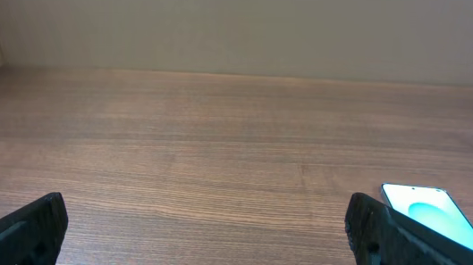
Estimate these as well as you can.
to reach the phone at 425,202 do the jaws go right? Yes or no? Yes.
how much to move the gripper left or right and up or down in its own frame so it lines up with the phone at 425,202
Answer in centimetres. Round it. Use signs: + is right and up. 23, -16
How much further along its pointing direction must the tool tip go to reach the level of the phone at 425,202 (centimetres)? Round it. 16
